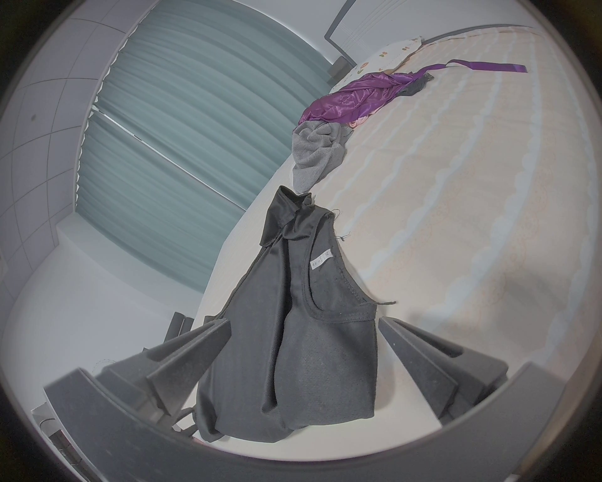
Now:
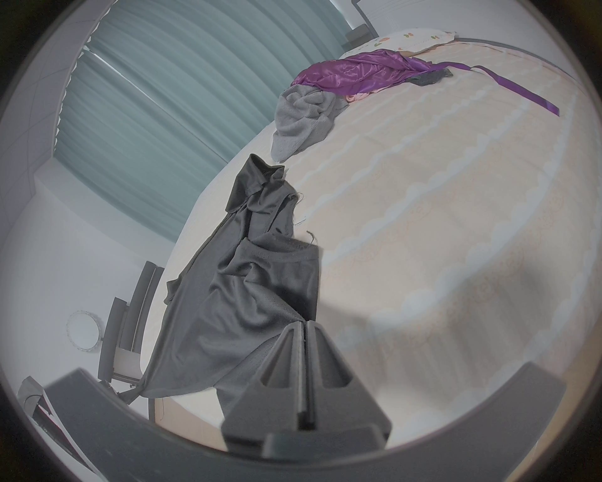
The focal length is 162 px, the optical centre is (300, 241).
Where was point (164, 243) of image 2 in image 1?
[189, 293]
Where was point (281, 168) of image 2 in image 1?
[309, 195]
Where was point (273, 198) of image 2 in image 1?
[309, 222]
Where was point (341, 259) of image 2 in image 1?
[399, 251]
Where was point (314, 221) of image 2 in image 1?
[358, 229]
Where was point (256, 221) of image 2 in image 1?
[295, 247]
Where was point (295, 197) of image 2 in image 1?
[332, 214]
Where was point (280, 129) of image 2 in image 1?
[299, 162]
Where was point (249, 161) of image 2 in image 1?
[279, 192]
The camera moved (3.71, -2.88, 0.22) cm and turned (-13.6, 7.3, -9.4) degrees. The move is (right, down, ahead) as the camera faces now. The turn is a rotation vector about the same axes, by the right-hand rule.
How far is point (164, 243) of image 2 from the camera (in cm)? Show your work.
Same point in image 1: (189, 293)
Lens distortion: too large to triangulate
Depth ≈ 201.9 cm
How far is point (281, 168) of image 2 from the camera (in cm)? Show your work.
Same point in image 1: (309, 195)
Lens distortion: small
Without the rotation = (309, 195) rotated by (13.6, -7.3, 9.4) degrees = (300, 150)
Parallax in x = 300 - 281 = 19 px
Pixels from centre = 300 - 300 = 0 px
Depth = (focal length * move right - pixels from centre * move ahead) / parallax = (162 * 3.71 - 0 * 0.22) / 19 = (601.02 - 0) / 19 = 601.02 / 19 = 31.6 cm
